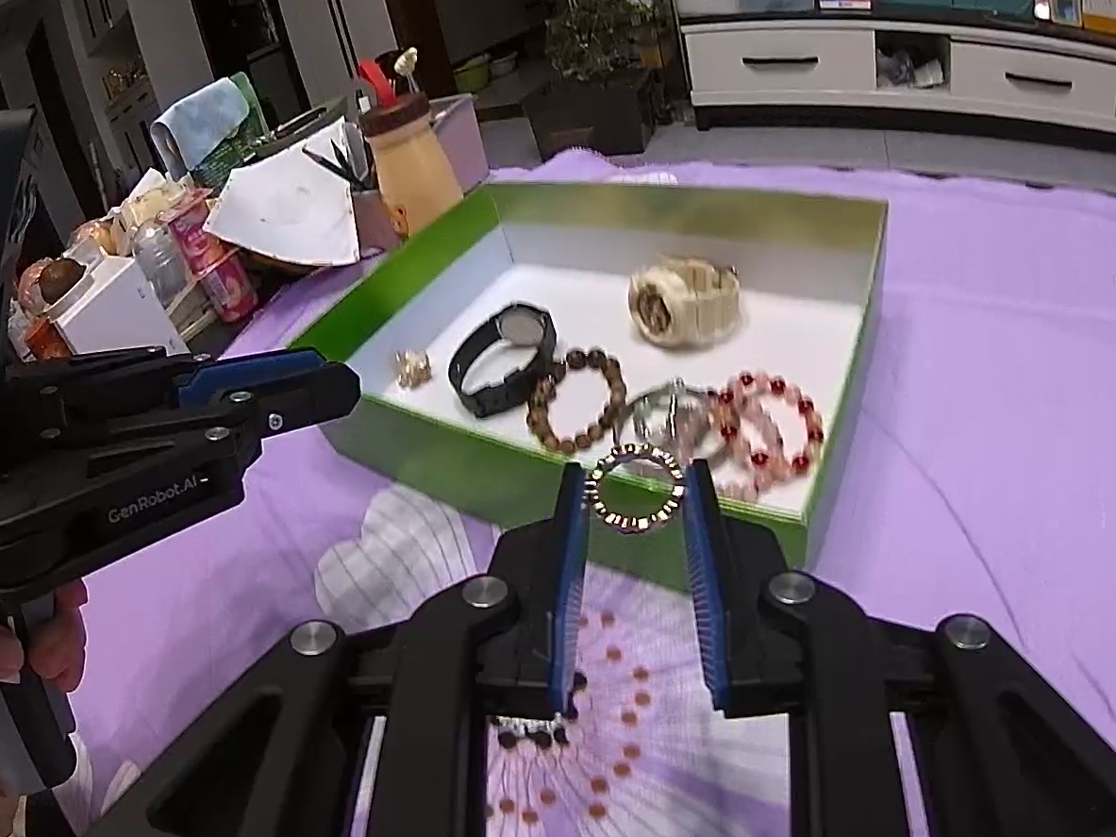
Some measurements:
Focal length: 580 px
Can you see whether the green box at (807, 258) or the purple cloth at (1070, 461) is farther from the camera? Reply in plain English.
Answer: In this photo, of the green box at (807, 258) and the purple cloth at (1070, 461), the more distant one is the green box.
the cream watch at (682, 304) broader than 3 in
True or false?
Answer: False
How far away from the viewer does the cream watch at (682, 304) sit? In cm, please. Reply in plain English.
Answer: Measured from the camera, the cream watch at (682, 304) is 31.1 cm away.
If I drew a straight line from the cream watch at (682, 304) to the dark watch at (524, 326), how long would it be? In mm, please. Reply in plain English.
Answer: Between the cream watch at (682, 304) and the dark watch at (524, 326), the distance is 99 mm.
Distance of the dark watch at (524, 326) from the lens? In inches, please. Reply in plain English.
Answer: The estimated depth of the dark watch at (524, 326) from the camera is 13.6 in.
